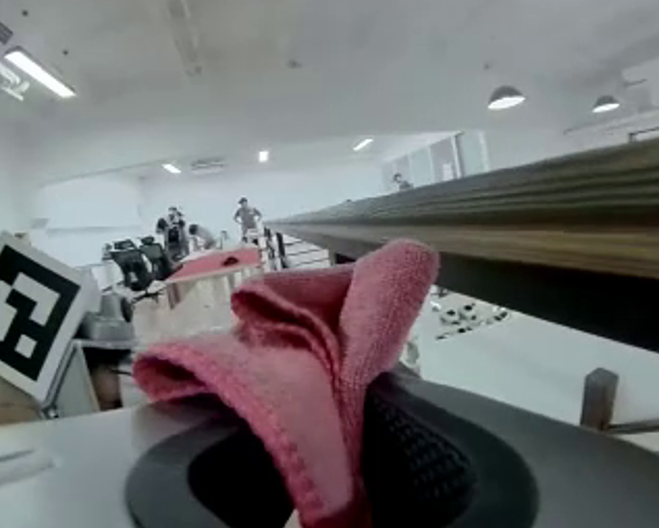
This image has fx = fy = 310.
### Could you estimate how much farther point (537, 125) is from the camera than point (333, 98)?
1.09 metres

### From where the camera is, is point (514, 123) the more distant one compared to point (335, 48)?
yes

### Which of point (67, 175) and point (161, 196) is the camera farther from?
point (161, 196)

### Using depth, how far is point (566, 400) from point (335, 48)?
4.38 metres

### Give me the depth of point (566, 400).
1.56 metres

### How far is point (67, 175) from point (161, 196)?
3.35 metres

